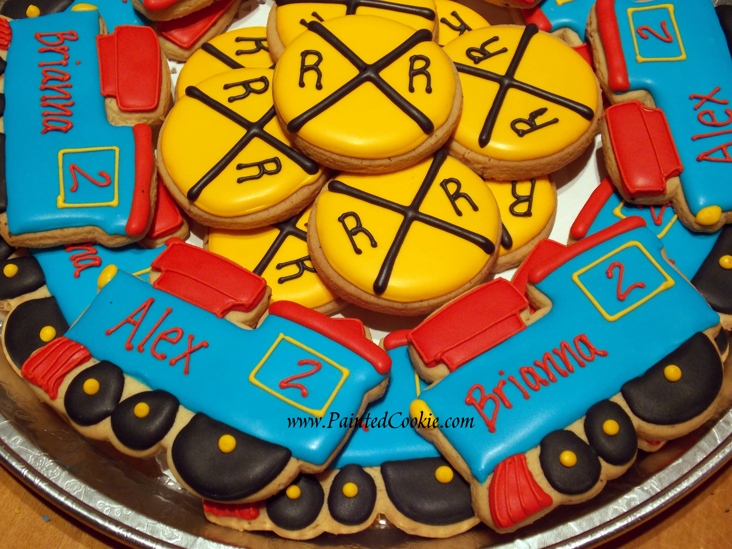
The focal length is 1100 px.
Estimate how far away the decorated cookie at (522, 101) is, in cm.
47.3
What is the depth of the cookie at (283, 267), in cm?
45.1
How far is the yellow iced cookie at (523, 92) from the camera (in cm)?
47.3
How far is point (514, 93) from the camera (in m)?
0.47
